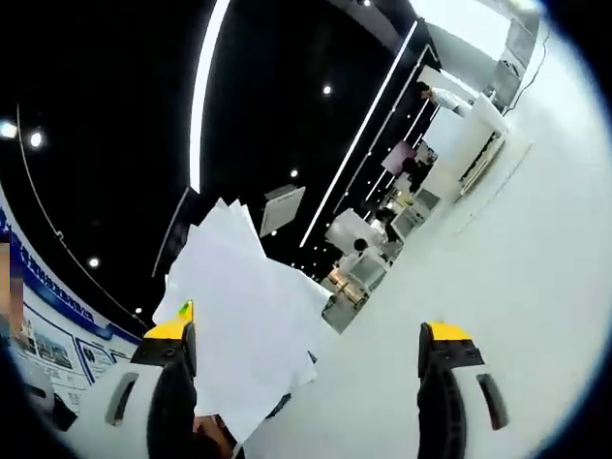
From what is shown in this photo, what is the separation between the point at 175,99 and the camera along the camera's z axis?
1.409 meters

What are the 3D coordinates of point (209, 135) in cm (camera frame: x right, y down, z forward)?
(-114.4, -112.9, 204.9)

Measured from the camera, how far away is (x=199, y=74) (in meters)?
1.083

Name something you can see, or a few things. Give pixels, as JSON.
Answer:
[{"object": "blue poster board", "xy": [54, 308]}, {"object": "white wall", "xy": [509, 279]}]

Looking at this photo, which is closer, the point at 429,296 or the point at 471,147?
the point at 429,296

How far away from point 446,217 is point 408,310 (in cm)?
44.0

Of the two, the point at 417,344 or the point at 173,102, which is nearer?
the point at 417,344

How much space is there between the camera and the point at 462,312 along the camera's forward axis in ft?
0.540

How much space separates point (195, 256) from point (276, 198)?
310.8 centimetres

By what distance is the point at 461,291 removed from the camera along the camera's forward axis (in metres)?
0.199

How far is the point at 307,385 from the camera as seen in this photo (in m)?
0.372

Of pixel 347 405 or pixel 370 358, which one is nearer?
pixel 347 405

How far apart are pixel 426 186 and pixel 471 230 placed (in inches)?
14.17

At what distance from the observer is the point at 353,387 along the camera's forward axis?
22.4 centimetres

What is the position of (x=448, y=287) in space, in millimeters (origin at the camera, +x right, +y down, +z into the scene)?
(216, 86, 244)

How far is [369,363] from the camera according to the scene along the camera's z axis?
0.262 m

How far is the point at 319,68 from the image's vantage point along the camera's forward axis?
2302 millimetres

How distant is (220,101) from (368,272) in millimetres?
3040
